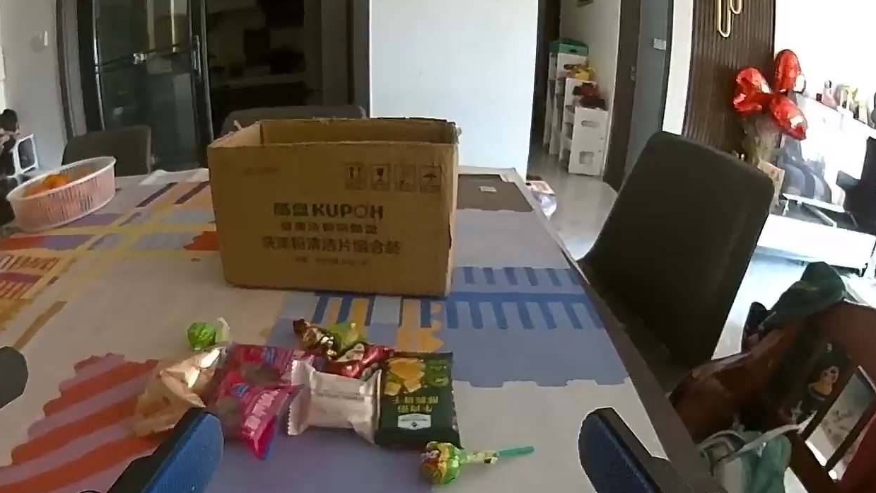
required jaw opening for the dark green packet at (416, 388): 0.05 m
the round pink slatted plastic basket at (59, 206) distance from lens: 0.61 m
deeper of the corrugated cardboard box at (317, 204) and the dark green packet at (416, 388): The corrugated cardboard box
